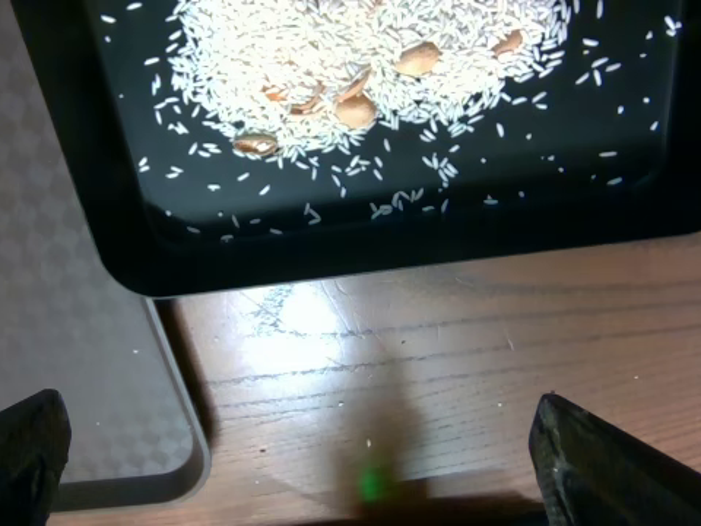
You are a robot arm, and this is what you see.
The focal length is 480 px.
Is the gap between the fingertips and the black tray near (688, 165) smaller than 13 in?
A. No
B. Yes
B
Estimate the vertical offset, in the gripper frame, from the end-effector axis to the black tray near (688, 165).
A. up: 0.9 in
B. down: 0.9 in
A
